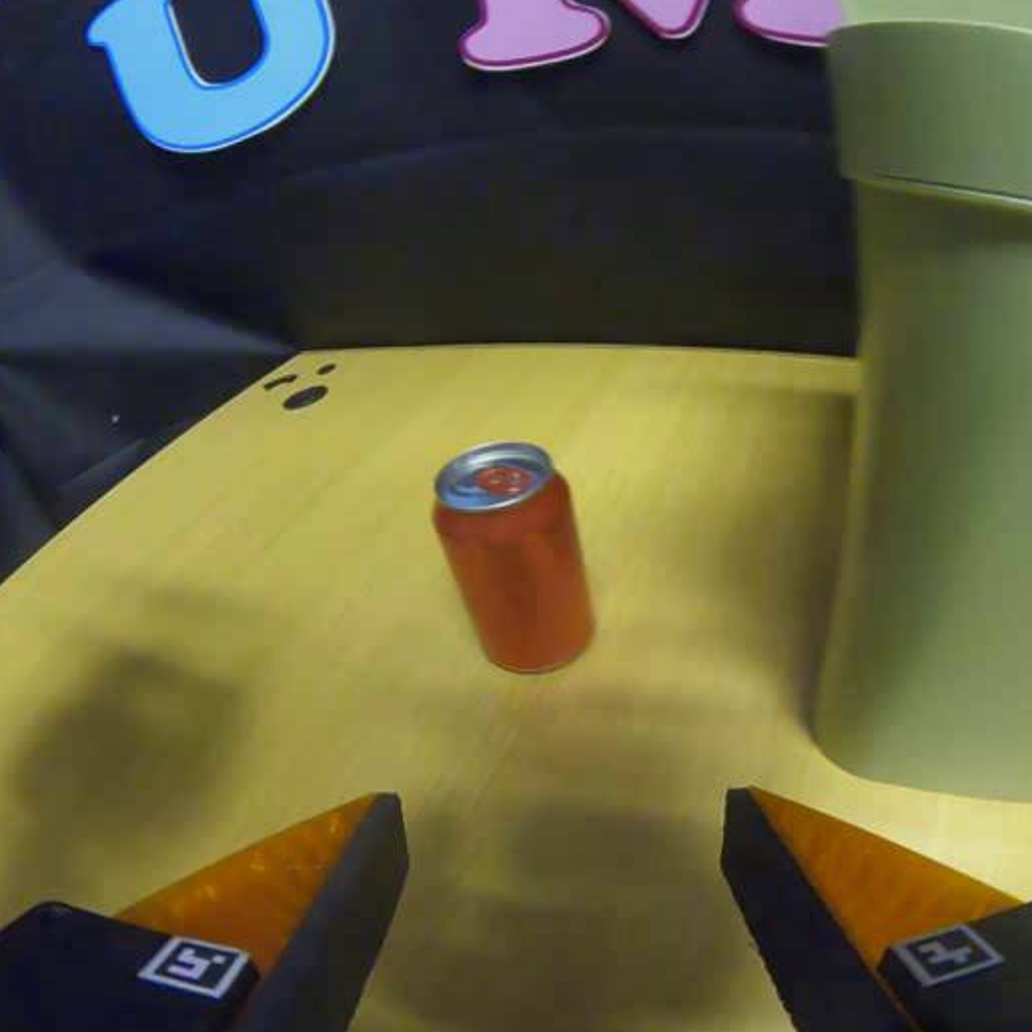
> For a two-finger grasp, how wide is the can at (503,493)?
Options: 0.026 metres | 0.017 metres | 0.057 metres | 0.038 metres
0.057 metres
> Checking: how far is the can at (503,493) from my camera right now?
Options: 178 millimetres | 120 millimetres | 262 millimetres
262 millimetres
